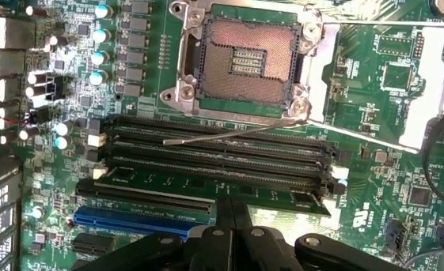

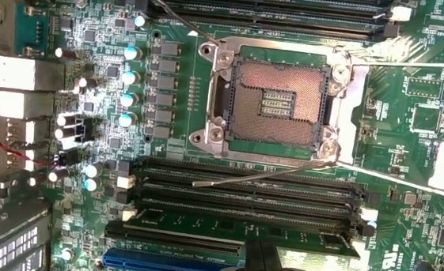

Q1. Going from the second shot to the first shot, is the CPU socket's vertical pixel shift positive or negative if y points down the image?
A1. negative

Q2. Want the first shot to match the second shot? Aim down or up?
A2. up

